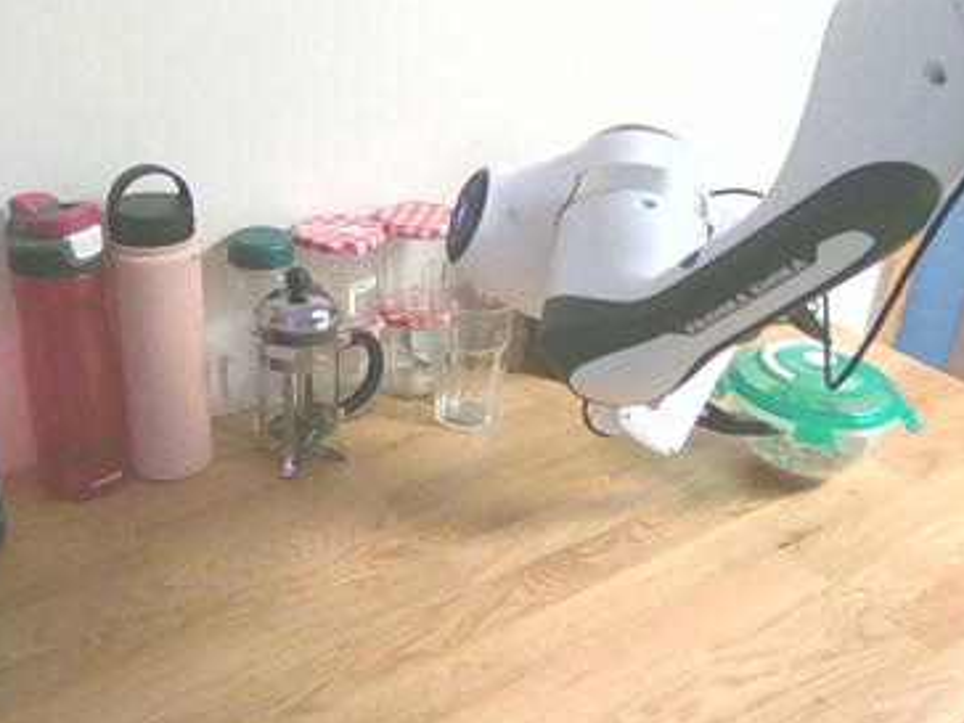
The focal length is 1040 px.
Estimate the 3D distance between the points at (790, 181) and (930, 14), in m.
0.097
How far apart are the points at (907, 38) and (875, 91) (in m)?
0.026
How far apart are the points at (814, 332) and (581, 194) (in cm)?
29.9
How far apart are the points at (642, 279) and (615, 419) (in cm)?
22.0
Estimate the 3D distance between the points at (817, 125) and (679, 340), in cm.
14.2
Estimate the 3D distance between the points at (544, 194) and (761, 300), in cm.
17.7
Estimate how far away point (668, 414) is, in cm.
81.7
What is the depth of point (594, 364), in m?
0.612
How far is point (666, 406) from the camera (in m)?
0.813
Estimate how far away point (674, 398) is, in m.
0.813
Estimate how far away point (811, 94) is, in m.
0.511
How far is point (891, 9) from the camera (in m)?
0.471
